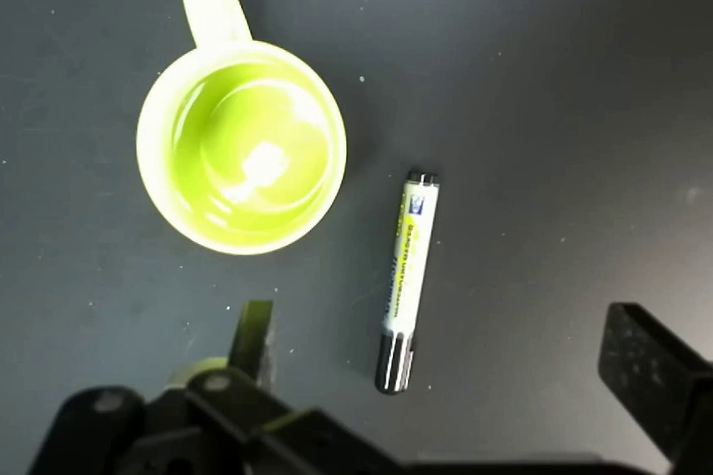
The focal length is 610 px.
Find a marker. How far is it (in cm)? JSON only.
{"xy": [422, 182], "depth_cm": 32.9}
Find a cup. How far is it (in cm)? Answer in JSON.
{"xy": [241, 136], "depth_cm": 33.5}
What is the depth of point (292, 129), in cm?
33.5
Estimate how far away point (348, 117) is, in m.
0.340
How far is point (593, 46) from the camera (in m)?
0.327
